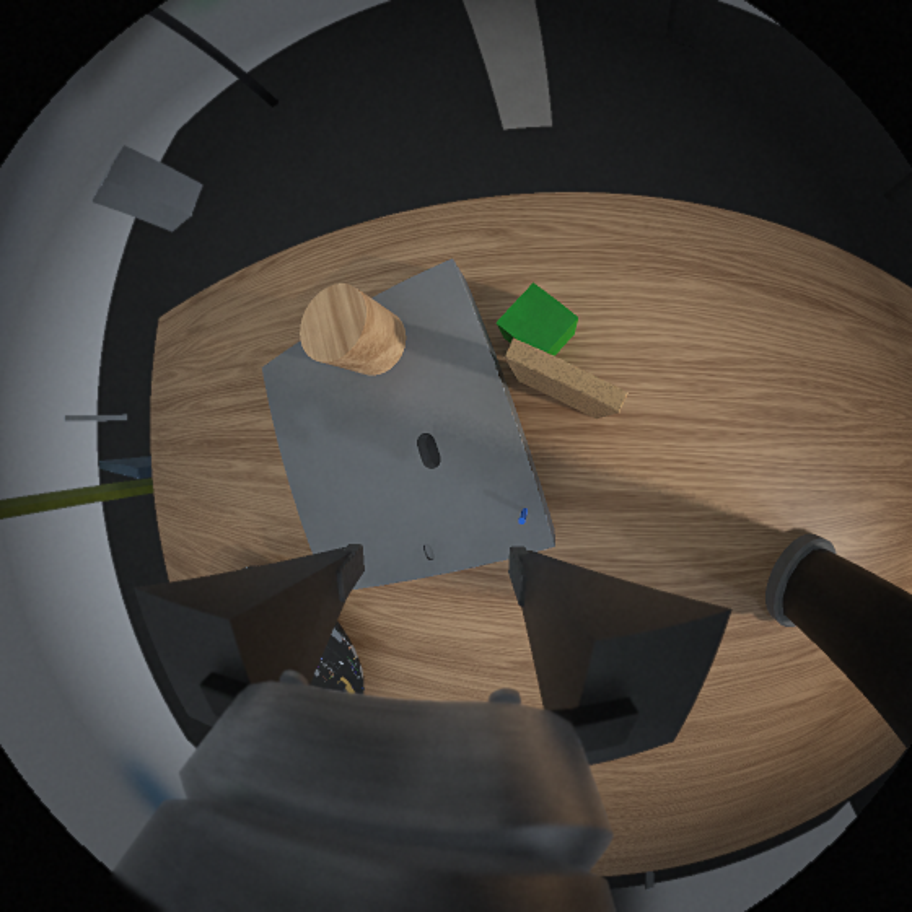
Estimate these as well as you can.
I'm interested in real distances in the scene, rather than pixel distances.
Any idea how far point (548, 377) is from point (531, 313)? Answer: 0.070 m
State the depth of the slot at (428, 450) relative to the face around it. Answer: 0.018 m
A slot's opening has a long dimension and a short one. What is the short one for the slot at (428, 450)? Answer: 0.014 m
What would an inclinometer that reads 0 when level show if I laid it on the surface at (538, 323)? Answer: 0 deg
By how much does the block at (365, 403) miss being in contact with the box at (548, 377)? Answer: 0.009 m
